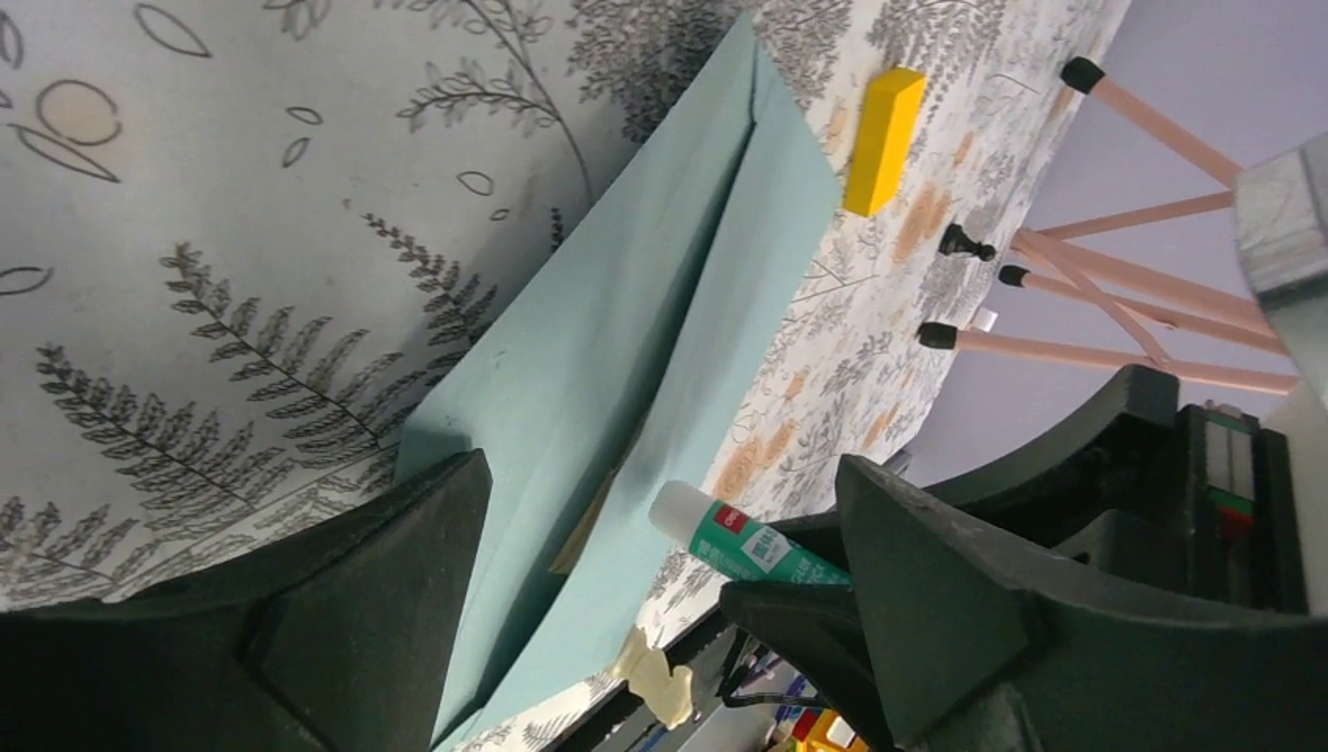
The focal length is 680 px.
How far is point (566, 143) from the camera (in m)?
0.14
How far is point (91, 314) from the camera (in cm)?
8.6
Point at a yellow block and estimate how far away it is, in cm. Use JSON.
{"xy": [891, 105], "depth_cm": 23.8}
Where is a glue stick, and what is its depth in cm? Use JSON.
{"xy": [749, 552], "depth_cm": 19.6}
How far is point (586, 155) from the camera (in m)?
0.14
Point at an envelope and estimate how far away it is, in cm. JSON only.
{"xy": [620, 353], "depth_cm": 18.8}
